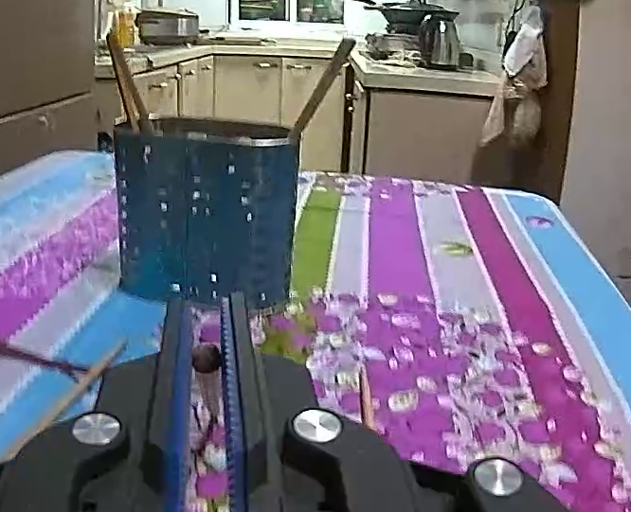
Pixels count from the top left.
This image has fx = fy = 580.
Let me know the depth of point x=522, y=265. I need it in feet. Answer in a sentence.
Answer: Measured from the camera, point x=522, y=265 is 1.9 ft away.
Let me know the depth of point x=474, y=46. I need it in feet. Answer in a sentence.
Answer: Measured from the camera, point x=474, y=46 is 8.1 ft away.
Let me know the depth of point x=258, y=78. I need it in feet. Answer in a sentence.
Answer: Measured from the camera, point x=258, y=78 is 10.4 ft away.
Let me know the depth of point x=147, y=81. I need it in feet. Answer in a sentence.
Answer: Measured from the camera, point x=147, y=81 is 6.6 ft away.
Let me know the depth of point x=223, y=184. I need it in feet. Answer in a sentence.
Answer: Measured from the camera, point x=223, y=184 is 1.4 ft away.
